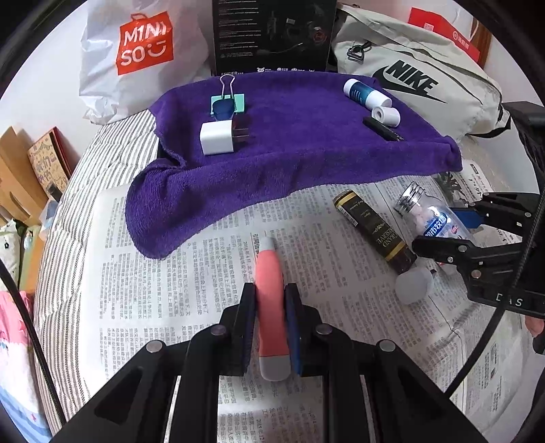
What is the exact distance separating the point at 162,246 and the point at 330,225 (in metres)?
0.12

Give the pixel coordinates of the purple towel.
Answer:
(306, 143)

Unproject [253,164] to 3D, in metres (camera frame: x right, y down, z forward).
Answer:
(-0.010, -0.048, 0.133)

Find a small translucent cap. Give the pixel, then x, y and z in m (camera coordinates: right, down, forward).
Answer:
[413, 284], at (0.095, 0.031, 0.111)

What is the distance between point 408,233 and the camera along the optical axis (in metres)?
0.15

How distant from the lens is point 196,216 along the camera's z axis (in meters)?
0.14

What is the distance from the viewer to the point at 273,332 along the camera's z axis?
103 mm

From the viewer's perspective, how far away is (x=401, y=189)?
176mm

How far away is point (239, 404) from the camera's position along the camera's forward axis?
3.44 inches

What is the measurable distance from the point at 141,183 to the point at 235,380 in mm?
135

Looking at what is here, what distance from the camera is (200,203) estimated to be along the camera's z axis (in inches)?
5.39

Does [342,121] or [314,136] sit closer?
[314,136]

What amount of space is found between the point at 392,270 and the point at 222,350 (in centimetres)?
12.7

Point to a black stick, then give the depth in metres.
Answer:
(381,128), 0.207 metres

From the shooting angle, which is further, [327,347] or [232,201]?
[232,201]

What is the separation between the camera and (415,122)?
21.1 centimetres

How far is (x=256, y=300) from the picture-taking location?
0.11 metres

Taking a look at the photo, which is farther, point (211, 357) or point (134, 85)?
point (134, 85)

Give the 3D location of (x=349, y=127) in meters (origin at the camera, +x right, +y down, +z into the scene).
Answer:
(0.097, -0.132, 0.216)

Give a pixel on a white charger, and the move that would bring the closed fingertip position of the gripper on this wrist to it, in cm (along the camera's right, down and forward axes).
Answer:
(218, 137), offset (-4.4, -12.0, 3.2)

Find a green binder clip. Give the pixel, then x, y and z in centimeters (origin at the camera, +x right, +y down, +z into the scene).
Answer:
(227, 102), at (-4.2, -13.5, 17.5)

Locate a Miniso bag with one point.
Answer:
(136, 51)

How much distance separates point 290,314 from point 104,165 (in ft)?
0.88
